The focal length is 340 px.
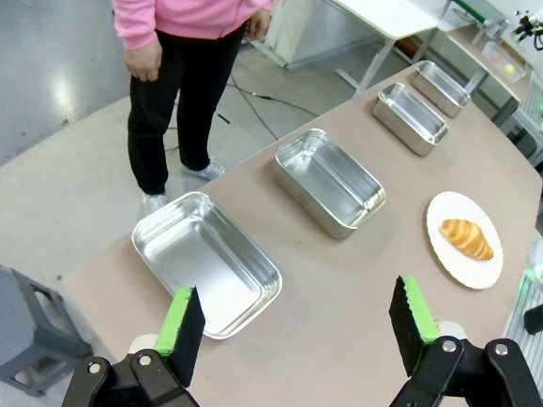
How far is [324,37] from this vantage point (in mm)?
2251

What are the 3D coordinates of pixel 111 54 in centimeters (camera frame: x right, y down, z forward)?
(-103.0, -95.2, 187.5)

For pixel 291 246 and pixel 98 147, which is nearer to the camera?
pixel 291 246

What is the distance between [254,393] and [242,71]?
2.03 meters

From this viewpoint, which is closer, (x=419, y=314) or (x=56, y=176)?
(x=419, y=314)

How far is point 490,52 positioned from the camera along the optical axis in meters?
1.59

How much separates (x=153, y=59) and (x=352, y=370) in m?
0.75

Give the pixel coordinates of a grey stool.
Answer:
(18,331)

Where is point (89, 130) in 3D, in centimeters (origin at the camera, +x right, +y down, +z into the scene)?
(-93.7, -37.3, 155.7)

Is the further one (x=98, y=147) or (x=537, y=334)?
(x=98, y=147)

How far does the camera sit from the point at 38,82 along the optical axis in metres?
1.62

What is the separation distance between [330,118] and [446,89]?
486mm

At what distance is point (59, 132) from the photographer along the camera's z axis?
4.929ft

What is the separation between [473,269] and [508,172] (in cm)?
45.7

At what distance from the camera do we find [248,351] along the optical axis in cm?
42.2

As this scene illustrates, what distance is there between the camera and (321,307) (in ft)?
1.59

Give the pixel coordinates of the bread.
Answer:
[467,238]

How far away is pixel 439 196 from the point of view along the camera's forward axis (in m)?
0.67

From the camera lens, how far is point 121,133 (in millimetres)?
1601
